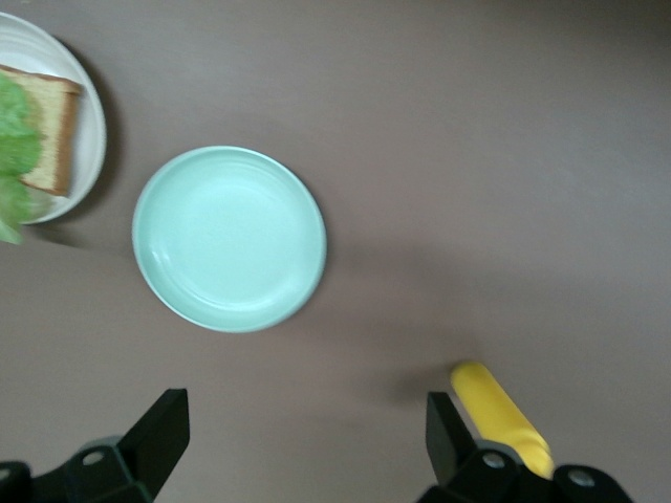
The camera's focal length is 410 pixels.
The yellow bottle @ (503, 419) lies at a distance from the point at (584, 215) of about 244 millimeters.
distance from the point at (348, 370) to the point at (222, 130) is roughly 310 millimeters
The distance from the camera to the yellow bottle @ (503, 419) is 388 millimeters.
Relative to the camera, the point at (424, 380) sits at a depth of 497 millimeters.
